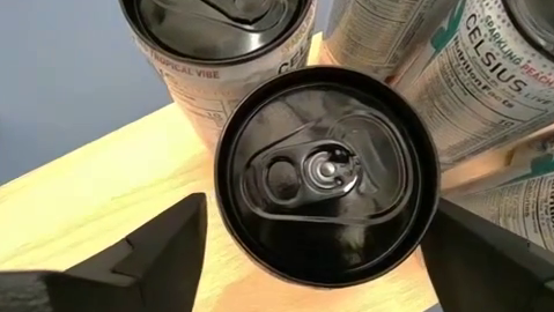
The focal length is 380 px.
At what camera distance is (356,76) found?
93 millimetres

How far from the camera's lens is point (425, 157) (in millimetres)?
90

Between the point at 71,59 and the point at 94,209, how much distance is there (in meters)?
0.143

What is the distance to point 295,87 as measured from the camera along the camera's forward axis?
0.309ft

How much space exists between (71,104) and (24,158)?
0.054m

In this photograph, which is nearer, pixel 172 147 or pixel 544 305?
pixel 544 305

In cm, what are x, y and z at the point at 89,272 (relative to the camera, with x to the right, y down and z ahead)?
(-3.1, 1.9, 6.2)

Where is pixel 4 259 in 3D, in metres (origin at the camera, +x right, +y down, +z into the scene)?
(-0.168, 0.064, 0.233)

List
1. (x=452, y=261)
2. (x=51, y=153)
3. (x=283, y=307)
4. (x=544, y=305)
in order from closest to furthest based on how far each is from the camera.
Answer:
(x=544, y=305)
(x=452, y=261)
(x=283, y=307)
(x=51, y=153)

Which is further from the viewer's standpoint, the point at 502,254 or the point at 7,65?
the point at 7,65

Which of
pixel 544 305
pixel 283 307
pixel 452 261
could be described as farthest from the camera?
pixel 283 307

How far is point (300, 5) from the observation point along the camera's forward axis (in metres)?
0.104

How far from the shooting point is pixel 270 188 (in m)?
0.089

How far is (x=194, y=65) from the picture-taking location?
0.098m

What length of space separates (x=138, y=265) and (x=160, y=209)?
0.184 m

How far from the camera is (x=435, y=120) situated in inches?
6.15

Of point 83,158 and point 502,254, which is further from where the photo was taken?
point 83,158

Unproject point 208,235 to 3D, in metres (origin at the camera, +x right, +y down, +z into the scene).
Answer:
(-0.043, 0.050, 0.238)

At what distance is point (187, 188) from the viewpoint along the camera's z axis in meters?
0.244

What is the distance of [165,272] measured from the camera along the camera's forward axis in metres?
0.072

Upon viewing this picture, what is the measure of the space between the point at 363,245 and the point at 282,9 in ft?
0.216

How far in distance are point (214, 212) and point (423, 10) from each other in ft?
0.539

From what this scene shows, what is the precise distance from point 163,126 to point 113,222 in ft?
0.226
